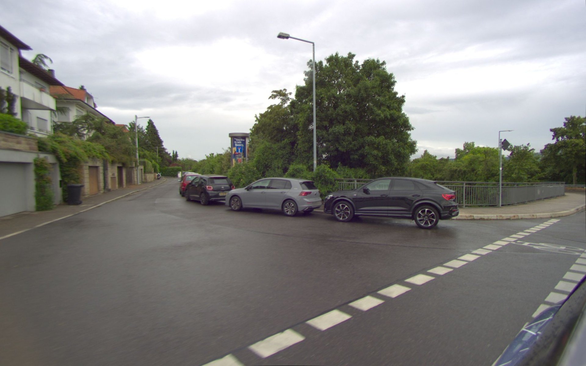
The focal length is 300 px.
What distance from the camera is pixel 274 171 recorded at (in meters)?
18.5

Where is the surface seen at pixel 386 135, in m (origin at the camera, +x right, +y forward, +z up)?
(6.23, 19.34, 2.71)

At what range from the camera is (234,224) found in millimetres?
9307

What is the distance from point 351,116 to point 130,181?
2978 cm

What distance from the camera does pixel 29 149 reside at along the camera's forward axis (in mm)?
12998

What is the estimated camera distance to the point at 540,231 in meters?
8.99

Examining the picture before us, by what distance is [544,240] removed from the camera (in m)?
7.52

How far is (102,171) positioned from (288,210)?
20482 millimetres

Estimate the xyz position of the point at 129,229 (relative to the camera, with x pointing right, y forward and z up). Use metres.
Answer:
(-4.46, 8.48, -1.36)

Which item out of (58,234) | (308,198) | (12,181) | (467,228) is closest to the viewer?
(58,234)

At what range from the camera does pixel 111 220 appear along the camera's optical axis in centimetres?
1023

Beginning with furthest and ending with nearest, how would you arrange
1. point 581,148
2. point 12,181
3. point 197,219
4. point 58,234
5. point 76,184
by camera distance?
point 581,148 → point 76,184 → point 12,181 → point 197,219 → point 58,234

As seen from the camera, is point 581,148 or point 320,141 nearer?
point 320,141

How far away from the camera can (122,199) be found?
1917cm

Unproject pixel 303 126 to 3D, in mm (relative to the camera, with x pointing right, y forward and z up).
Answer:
(819, 17720, 2996)

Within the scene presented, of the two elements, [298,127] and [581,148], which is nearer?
[298,127]

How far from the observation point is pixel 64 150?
15.9 meters

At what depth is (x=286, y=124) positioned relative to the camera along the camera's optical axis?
66.7 ft

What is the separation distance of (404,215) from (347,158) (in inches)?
376

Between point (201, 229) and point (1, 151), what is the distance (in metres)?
8.96

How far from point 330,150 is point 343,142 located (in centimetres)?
112

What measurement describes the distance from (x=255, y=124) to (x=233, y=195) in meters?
8.55
